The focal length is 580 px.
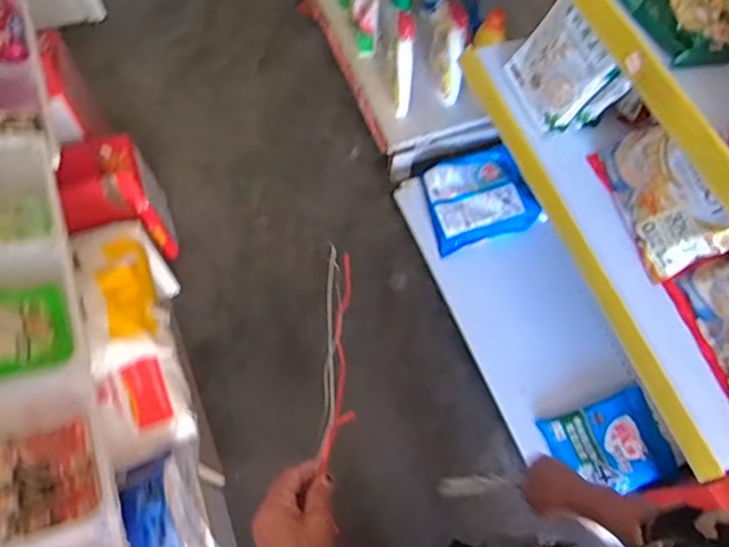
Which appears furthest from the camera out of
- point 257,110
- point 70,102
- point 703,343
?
point 257,110

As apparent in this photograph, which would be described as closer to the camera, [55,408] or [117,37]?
[55,408]

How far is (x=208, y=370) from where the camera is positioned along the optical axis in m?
1.422

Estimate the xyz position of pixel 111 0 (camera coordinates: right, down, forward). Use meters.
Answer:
(-0.812, -0.875, 1.853)

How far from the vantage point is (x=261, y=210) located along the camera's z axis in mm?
1561

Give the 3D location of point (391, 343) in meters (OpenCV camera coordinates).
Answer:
(0.068, 0.177, 1.464)

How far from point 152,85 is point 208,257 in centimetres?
79.8

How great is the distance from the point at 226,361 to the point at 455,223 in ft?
2.203

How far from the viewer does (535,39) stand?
108.4 cm

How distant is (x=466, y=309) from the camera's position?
55.53 inches

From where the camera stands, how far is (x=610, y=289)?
0.989 m

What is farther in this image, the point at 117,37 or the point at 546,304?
the point at 117,37

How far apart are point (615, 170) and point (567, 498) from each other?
647 mm

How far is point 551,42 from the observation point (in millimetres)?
1062

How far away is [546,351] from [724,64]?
768 mm

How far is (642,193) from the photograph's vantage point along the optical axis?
39.37 inches

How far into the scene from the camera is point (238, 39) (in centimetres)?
200.1

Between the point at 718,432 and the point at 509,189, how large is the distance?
73.1 cm

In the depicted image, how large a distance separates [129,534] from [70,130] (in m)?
0.899

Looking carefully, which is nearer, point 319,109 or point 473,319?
point 473,319

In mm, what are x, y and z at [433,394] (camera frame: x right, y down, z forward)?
(171, 302, 1444)

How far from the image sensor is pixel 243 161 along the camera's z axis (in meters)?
1.605

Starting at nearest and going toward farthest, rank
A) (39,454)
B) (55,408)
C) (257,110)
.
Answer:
(39,454) < (55,408) < (257,110)
